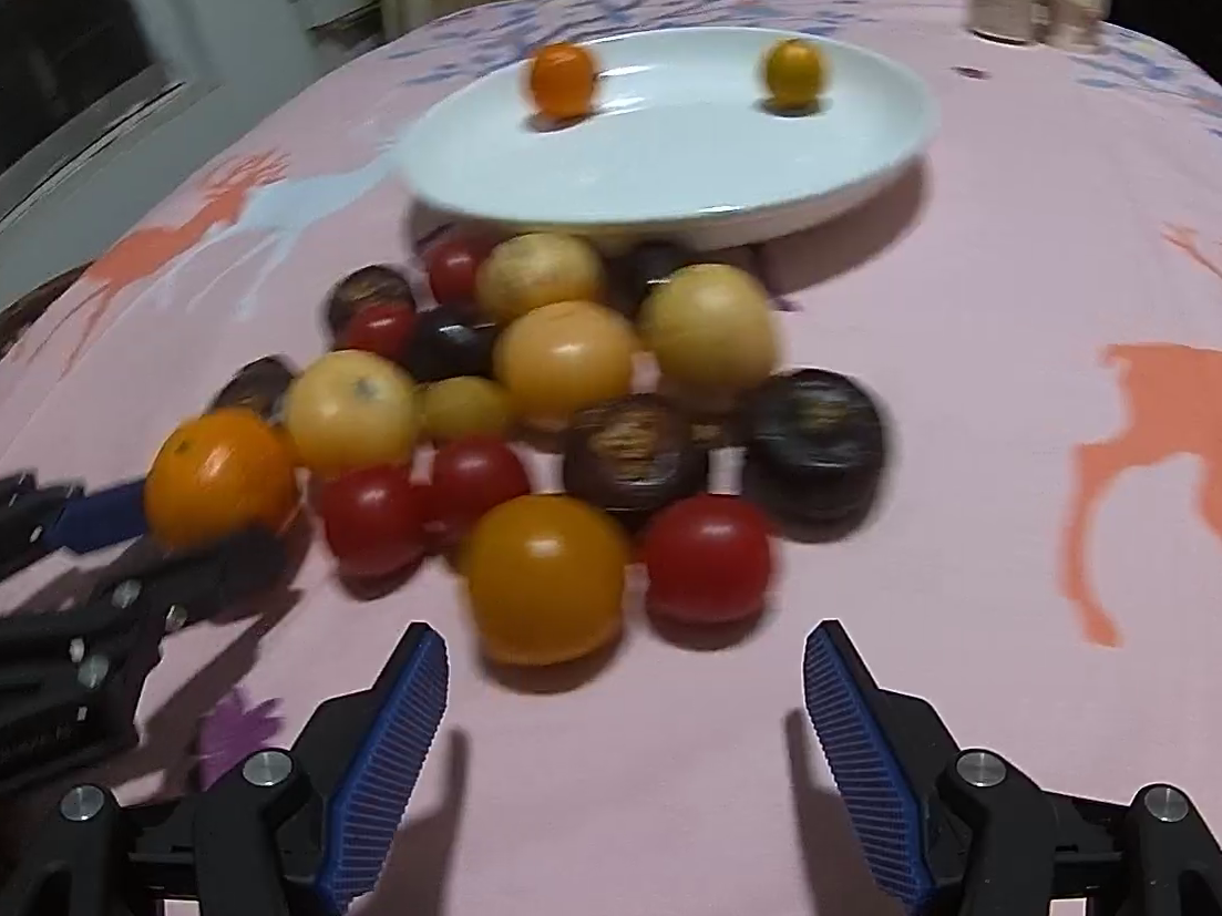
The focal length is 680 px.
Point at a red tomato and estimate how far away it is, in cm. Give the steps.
Pixel: (707, 547)
Edges: (707, 494), (707, 625)
Apparent span = 625 - 494 = 131 px
True span ≈ 2.9 cm
Depth = focal length × true span / apparent span = 680 × 2.9 / 131 = 15.1 cm
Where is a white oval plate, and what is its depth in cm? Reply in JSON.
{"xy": [681, 152], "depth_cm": 30.7}
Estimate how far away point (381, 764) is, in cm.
8.3
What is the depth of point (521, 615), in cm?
13.7
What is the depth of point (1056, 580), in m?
0.146
